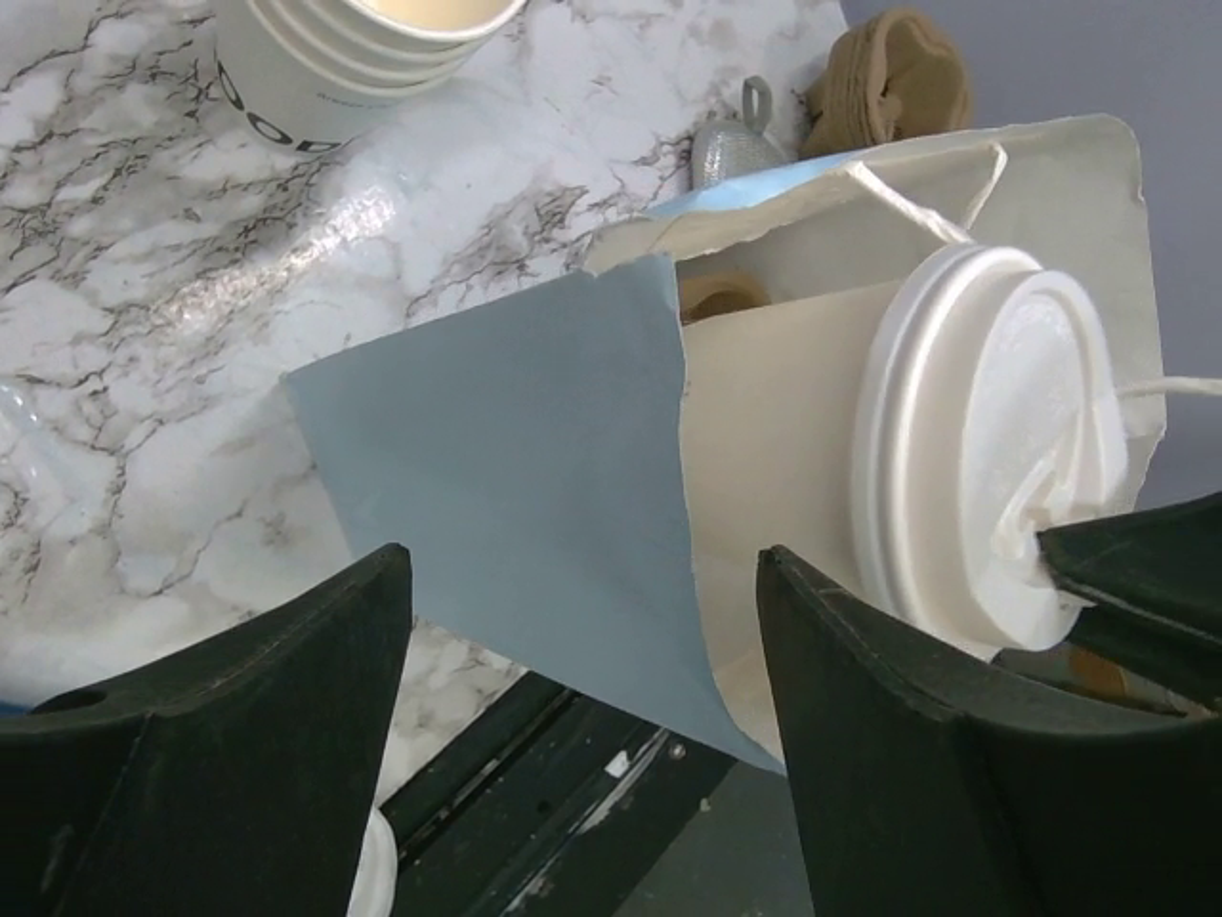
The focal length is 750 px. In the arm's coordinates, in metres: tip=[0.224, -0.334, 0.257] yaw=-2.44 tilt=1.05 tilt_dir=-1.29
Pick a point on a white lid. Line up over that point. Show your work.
White lid: pixel (990, 430)
Going straight down, the gripper lands at: (299, 524)
Offset right in the image ≈ 0.055 m
Offset up in the image ≈ 0.024 m
Image right, in the arm's axes = (cos(yaw), sin(yaw)) = (cos(-2.44), sin(-2.44)) = (-0.764, -0.645)
Image up, in the arm's axes = (-sin(yaw), cos(yaw)) = (0.645, -0.764)
Move = offset right · image right + offset up · image up = 0.055 · (-0.764, -0.645) + 0.024 · (0.645, -0.764) = (-0.027, -0.054) m
Target = tip + move = (0.224, -0.334) + (-0.027, -0.054) = (0.197, -0.388) m
Distance to move = √((-0.027)² + (-0.054)²) = 0.060 m
Lined up to begin with (within 0.02 m)? 0.060 ≥ 0.02, so no
